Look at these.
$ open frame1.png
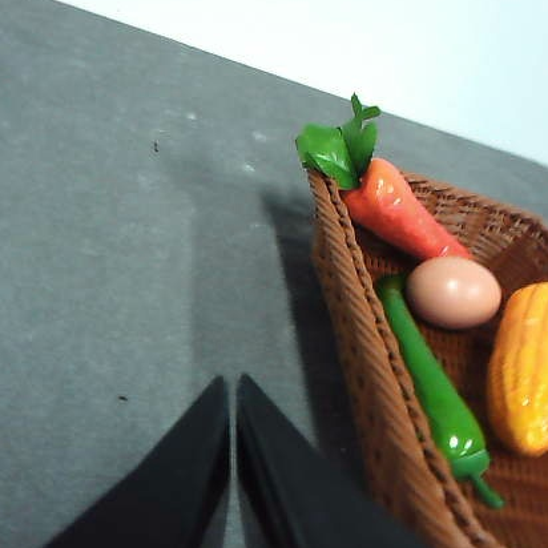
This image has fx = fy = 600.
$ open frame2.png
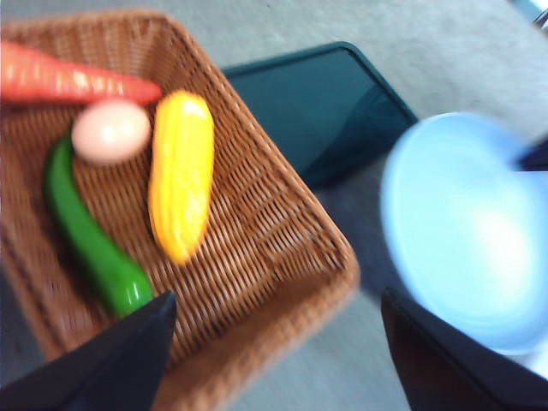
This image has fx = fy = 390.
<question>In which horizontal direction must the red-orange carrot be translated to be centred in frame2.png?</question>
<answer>Right</answer>
